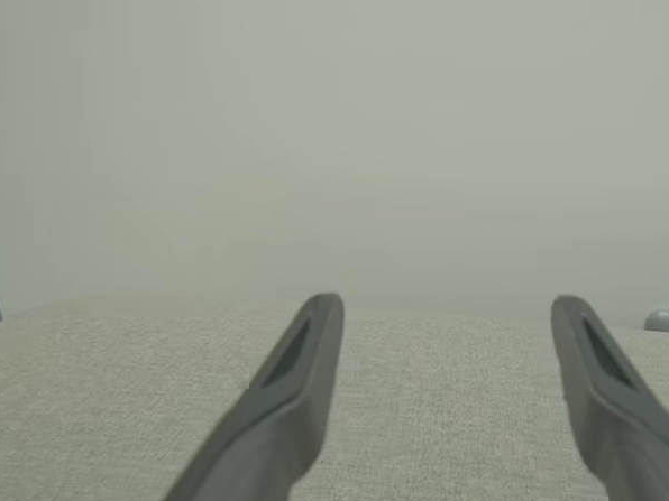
Estimate the true distance between point <666, 429> and point <102, 306>. Measure in centimeters. Don't use digits.
forty-eight centimetres
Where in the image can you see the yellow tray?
not in the image
Would you say the wall at <420, 111> lies more than 100 centimetres from where the camera is? (Y/N)
N
Between point <99, 62> and point <304, 358>, how far is it (centimeters)? Don't use digits.
seventy-five centimetres
